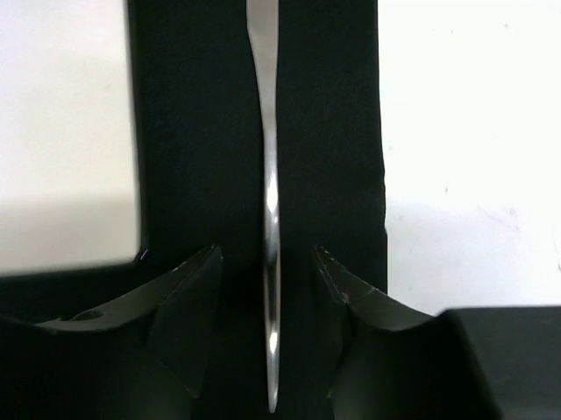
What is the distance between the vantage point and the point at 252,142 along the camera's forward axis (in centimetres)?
15.7

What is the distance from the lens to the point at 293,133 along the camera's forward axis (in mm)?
162

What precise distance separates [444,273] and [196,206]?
0.16 metres

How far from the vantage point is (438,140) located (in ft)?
0.68

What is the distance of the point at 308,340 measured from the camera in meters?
0.17

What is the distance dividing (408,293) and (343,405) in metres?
0.14

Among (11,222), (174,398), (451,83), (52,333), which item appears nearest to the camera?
(52,333)

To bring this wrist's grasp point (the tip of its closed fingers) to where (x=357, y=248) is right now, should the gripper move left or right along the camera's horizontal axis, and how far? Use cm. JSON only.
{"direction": "right", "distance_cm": 4.4}

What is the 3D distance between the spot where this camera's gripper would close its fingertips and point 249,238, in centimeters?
1.5

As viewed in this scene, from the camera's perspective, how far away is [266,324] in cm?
16.4

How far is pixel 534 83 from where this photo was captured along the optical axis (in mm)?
233

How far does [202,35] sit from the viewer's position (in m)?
0.15

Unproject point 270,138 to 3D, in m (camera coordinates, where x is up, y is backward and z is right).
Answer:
(0.035, -0.159, -0.006)

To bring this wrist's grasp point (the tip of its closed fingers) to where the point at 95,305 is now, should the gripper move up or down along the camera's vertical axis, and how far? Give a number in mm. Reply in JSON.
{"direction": "down", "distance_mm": 21}

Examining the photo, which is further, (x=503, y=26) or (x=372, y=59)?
(x=503, y=26)

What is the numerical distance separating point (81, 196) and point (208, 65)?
0.07 metres

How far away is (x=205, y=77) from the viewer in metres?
0.15

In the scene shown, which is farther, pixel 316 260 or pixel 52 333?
pixel 316 260

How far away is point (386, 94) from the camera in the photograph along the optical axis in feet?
0.63

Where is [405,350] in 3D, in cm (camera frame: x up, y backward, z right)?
(-1.9, -4.7, 1.7)

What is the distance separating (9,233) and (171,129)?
0.234ft

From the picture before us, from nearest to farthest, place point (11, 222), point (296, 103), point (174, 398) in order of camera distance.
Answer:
point (174, 398)
point (11, 222)
point (296, 103)

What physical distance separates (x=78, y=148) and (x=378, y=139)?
0.14 meters

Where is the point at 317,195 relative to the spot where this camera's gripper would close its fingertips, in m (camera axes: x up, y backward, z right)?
(0.026, -0.019, 0.023)

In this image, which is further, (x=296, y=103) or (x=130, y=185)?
(x=296, y=103)

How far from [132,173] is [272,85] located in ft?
0.24

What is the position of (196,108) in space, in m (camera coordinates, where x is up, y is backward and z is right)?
(0.046, -0.148, -0.037)
